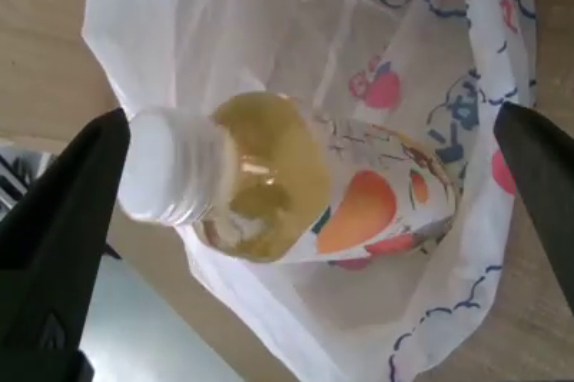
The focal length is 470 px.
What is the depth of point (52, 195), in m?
0.09
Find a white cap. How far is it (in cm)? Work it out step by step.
Position in the image: (178, 148)
Opposite edges: (163, 224), (183, 113)
Size in pixels = √((183 − 163)² + (224 − 113)²) = 113 px
True size ≈ 3.7 cm
Distance from the camera = focal length × true size ÷ size in pixels = 470 × 3.7 ÷ 113 = 15.4 cm
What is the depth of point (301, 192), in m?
0.17
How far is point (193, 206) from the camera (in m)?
0.15
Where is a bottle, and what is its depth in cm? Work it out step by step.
Position in the image: (298, 185)
Opposite edges: (267, 260), (307, 112)
Size in pixels = √((307 − 267)² + (260 − 112)²) = 153 px
True size ≈ 5.8 cm
Distance from the camera = focal length × true size ÷ size in pixels = 470 × 5.8 ÷ 153 = 17.8 cm
